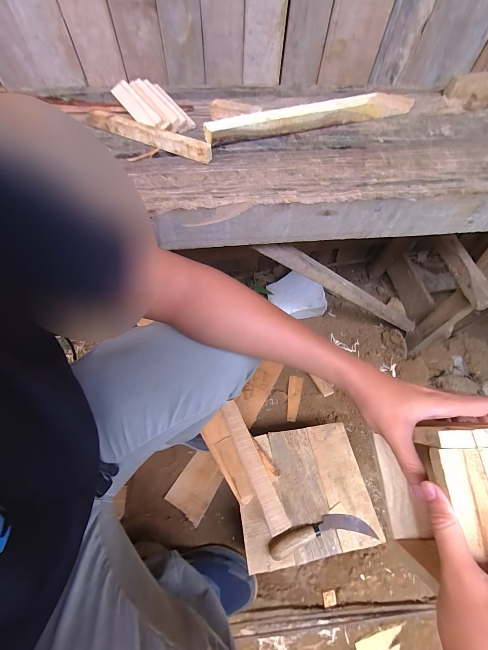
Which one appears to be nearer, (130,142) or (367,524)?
(130,142)

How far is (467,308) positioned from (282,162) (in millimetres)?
642

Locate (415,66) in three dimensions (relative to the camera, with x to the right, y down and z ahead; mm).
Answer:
(360, -544, 558)

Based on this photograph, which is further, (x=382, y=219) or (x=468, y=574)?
(x=382, y=219)

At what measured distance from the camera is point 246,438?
1.975 feet

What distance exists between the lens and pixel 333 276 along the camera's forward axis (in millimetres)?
568

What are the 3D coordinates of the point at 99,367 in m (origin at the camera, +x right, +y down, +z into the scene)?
(-0.216, 0.063, 0.396)

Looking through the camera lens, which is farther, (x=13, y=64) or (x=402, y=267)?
(x=402, y=267)

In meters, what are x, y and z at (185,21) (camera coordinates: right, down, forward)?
(-0.110, -0.573, 0.500)

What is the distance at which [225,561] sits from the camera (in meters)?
0.544

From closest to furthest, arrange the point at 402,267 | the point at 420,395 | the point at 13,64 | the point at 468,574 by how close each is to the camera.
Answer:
the point at 468,574, the point at 420,395, the point at 13,64, the point at 402,267

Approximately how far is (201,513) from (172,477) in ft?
0.355

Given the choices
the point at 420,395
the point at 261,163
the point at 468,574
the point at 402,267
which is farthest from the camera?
the point at 402,267

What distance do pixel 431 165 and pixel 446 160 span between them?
0.030 meters

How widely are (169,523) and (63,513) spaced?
1.429 feet

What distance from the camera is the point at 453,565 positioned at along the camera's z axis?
19.8 centimetres

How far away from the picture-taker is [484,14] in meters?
0.503

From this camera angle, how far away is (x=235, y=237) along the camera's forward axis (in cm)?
39.7

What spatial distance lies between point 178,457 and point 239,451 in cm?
19.2

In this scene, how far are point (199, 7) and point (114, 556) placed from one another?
903 mm

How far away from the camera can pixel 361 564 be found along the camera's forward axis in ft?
1.849

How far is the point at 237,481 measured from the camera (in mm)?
548

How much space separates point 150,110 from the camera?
419 mm
